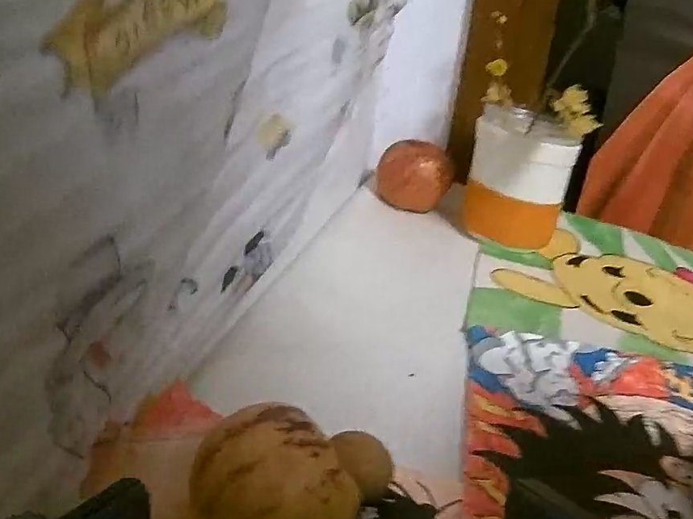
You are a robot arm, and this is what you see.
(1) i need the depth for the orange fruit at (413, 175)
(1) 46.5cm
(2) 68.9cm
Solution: 1
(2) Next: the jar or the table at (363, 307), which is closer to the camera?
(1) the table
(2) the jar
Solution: 1
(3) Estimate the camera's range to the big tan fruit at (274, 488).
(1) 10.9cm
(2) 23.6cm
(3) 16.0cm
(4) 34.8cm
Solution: 3
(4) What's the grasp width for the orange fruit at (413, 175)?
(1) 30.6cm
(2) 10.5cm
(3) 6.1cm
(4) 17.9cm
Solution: 3
